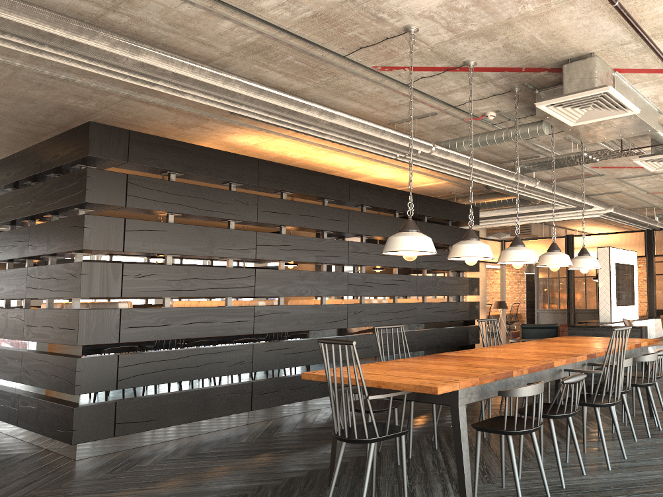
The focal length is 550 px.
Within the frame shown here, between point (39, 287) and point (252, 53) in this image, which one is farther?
point (39, 287)

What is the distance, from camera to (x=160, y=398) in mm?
5562

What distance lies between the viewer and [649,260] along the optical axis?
10.6 m

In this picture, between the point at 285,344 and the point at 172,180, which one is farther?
the point at 285,344

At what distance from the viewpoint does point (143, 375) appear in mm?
5492

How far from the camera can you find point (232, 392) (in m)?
5.98

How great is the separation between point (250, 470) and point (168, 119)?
3664 mm

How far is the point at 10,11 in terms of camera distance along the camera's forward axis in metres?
3.41

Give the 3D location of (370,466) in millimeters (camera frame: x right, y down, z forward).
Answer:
(223, 1245, 3211)

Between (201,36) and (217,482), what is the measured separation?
3110 millimetres

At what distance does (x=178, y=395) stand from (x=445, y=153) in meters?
3.35

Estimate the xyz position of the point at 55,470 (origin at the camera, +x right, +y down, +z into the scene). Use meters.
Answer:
(-1.95, 1.67, 4.94)

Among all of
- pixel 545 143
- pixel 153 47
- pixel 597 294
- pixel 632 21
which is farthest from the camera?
pixel 597 294

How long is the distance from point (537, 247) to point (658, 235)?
3075mm

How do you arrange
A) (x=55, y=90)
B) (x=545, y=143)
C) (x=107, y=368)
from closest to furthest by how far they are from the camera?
(x=107, y=368), (x=55, y=90), (x=545, y=143)

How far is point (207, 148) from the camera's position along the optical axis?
19.6 ft

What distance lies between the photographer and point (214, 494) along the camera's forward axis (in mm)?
3978

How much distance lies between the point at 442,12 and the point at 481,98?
1.55 metres

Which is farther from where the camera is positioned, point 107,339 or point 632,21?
point 107,339

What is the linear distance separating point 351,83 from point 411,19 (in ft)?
4.21

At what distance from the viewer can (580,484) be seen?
3.36 metres

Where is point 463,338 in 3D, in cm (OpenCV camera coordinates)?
(198, 139, 833)

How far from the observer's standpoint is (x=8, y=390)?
6.42m
